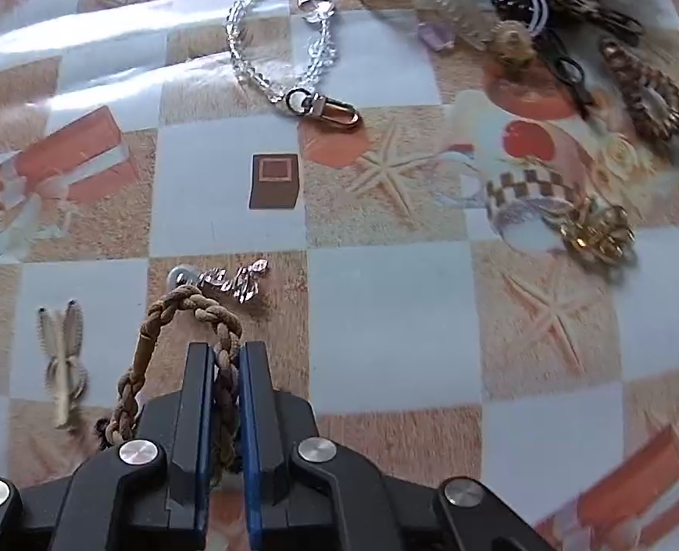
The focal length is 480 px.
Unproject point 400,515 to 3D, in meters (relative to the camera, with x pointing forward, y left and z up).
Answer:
(0.068, -0.011, -0.037)

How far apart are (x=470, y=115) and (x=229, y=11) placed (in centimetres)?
13.5

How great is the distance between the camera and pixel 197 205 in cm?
19.4

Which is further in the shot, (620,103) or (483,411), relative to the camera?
(620,103)

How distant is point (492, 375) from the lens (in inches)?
6.96

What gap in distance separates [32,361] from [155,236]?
8.0 cm

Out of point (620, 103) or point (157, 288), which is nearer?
point (157, 288)

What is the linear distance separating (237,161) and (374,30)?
9.8 centimetres

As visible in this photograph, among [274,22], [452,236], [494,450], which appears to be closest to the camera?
[494,450]

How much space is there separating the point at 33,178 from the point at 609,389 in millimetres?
283

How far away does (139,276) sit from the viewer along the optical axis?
186 millimetres

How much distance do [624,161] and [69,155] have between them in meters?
0.272

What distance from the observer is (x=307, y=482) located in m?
0.073

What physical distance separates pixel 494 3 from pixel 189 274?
205 millimetres

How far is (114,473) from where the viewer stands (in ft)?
0.210

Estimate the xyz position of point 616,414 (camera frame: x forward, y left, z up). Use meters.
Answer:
(0.172, -0.119, -0.058)

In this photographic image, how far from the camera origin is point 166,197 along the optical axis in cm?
19.5

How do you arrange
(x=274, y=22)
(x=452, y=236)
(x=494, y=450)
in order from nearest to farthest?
1. (x=494, y=450)
2. (x=452, y=236)
3. (x=274, y=22)

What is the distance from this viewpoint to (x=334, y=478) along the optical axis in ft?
0.231

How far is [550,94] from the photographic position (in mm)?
207

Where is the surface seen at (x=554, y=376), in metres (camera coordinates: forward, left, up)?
(0.176, -0.088, -0.040)

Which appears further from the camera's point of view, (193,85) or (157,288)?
(193,85)

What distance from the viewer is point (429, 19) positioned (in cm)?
21.8
